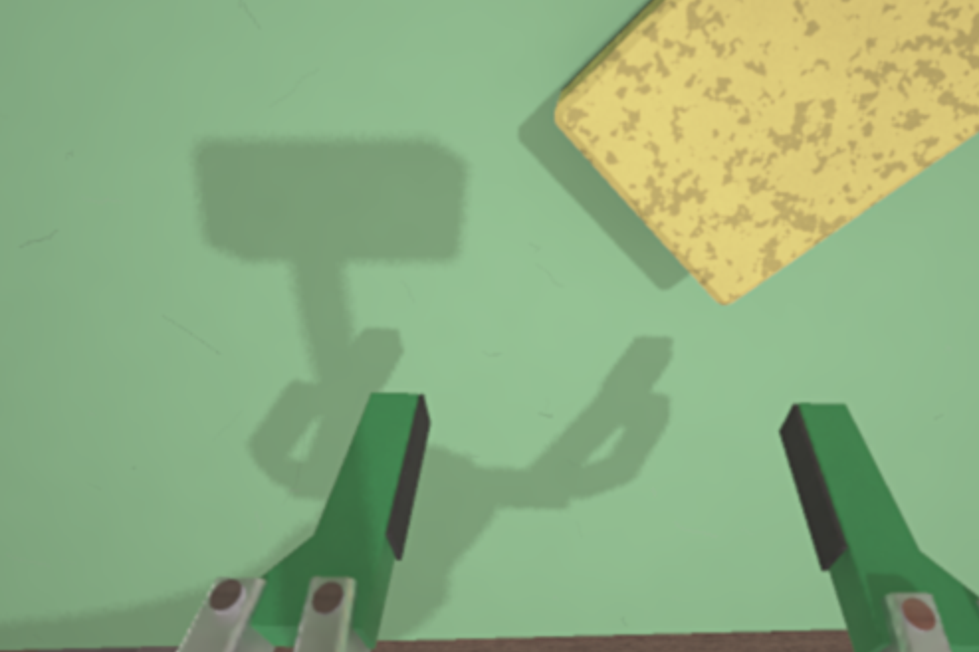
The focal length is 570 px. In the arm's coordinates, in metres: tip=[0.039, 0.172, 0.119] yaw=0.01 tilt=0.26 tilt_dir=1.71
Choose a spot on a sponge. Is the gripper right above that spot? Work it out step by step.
Sponge: pixel (853, 40)
Spot straight below the gripper: (600, 277)
Error right in the picture ≈ 0.045 m
Error up in the picture ≈ 0.069 m
Picture right, in the arm's axes = (cos(yaw), sin(yaw)) = (cos(0.01), sin(0.01)) = (1.000, 0.010)
Picture up, in the arm's axes = (-sin(yaw), cos(yaw)) = (-0.010, 1.000)
Move = error right · picture right + error up · picture up = 0.045 · (1.000, 0.010) + 0.069 · (-0.010, 1.000) = (0.044, 0.069) m
Goal = tip + move = (0.039, 0.172) + (0.044, 0.069) = (0.083, 0.241) m
Length of the move = √(0.044² + 0.069²) = 0.082 m
Lined up (within 0.02 m)? 0.082 ≥ 0.02, so no
